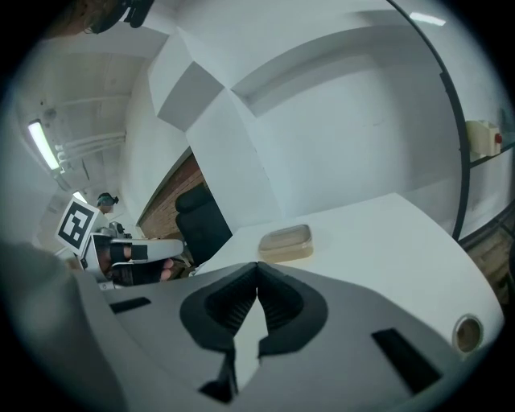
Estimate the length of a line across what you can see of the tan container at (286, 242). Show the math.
Actual size ≈ 15.4 cm
Opposite edges: (257, 250), (312, 239)
Size in pixels = √((312 - 257)² + (250 - 239)²) = 56 px
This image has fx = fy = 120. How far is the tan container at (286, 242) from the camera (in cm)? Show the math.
Distance = focal length · actual size / size in pixels = 120 · 15.4 / 56 = 33.0 cm
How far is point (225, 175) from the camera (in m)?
0.629
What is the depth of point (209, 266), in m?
0.436
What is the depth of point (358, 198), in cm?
52.6
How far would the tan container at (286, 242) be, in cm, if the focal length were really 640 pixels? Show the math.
Distance = focal length · actual size / size in pixels = 640 · 15.4 / 56 = 176.0 cm
